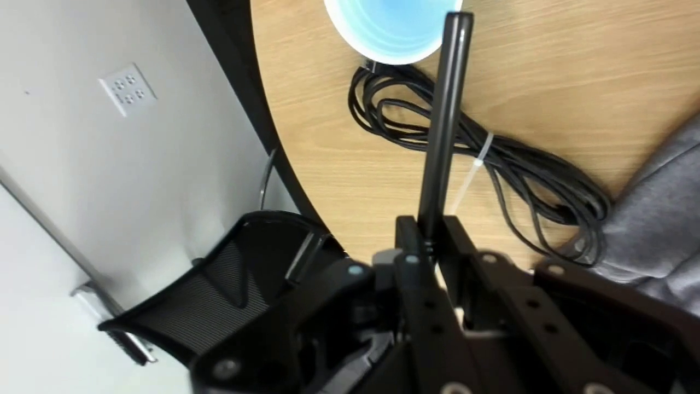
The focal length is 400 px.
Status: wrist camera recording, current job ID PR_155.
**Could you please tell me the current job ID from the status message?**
It's PR_155.

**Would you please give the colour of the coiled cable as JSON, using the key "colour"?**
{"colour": "black"}

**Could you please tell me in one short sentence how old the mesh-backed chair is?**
I'm sorry, but the chair's age can't be told from the photo.

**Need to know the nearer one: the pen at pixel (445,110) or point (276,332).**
point (276,332)

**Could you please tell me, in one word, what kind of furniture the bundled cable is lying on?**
Table

